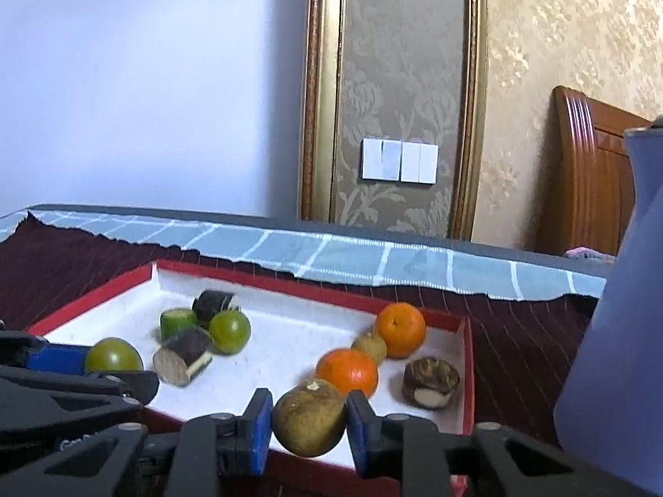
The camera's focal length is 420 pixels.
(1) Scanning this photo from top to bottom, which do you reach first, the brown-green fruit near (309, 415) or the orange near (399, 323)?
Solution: the orange
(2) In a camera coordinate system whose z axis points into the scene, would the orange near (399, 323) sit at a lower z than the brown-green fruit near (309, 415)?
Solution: no
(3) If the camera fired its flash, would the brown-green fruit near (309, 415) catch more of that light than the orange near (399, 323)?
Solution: yes
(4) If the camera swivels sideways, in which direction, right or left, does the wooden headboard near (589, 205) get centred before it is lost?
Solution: right
